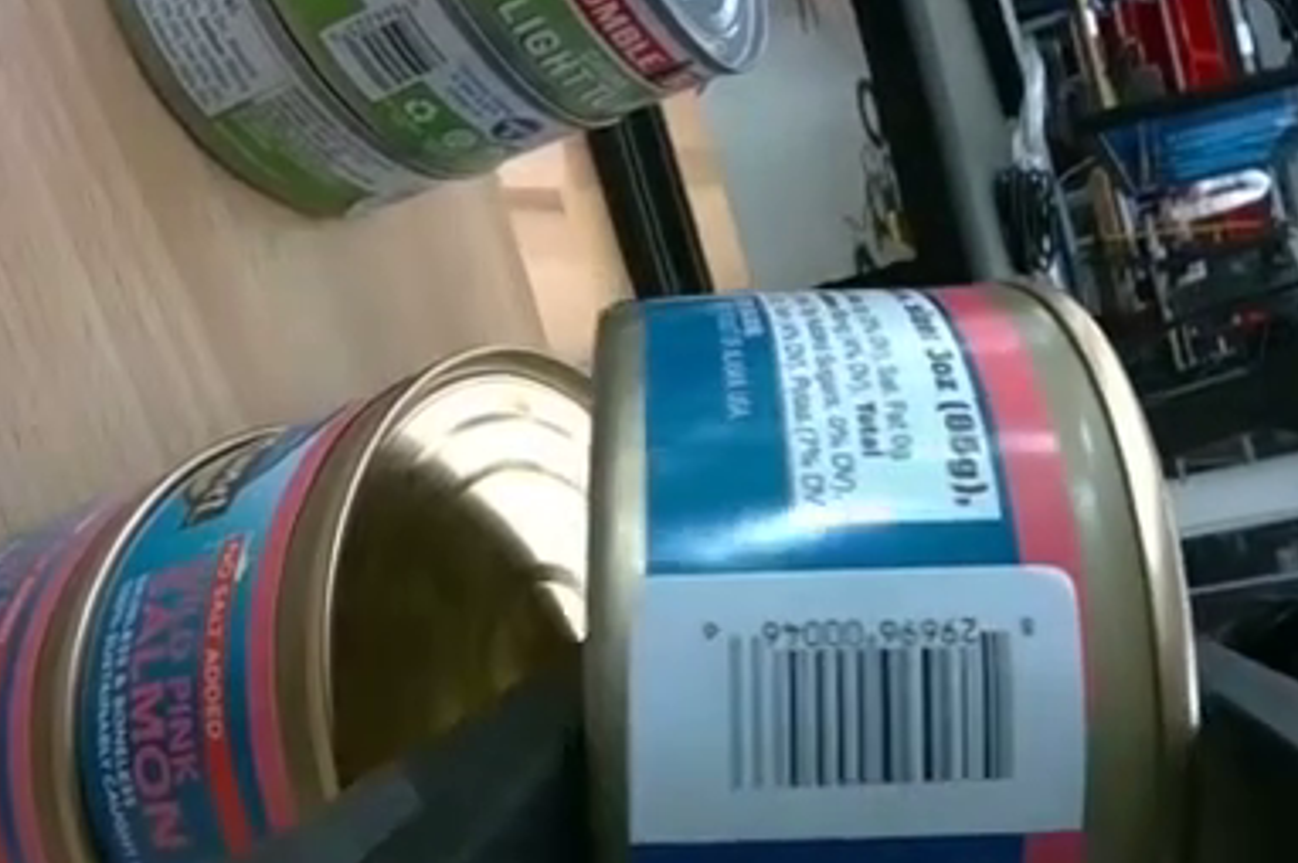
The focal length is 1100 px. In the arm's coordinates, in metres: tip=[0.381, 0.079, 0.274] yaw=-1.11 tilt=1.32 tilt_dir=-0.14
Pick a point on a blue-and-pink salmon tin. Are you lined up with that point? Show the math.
Blue-and-pink salmon tin: pixel (888, 637)
Where the gripper would land if lowered vertically: (12, 818)
Error right in the image ≈ -0.028 m (measured in the arm's xy plane; from this camera angle, the point appears right of the landing spot)
Error up in the image ≈ -0.011 m (measured in the arm's xy plane; from this camera angle, the point appears above the landing spot)
Image right, in the arm's axes = (cos(yaw), sin(yaw)) = (cos(-1.11), sin(-1.11)) = (0.445, -0.896)
Image up, in the arm's axes = (-sin(yaw), cos(yaw)) = (0.896, 0.445)
Move = error right × image right + error up × image up = -0.028 × (0.445, -0.896) + (-0.011) × (0.896, 0.445) = (-0.022, 0.020) m
New position = tip + move = (0.381, 0.079) + (-0.022, 0.020) = (0.359, 0.099) m
Length of the move = √((-0.022)² + 0.020²) = 0.030 m
Lined up (within 0.02 m)? 0.030 ≥ 0.02, so no
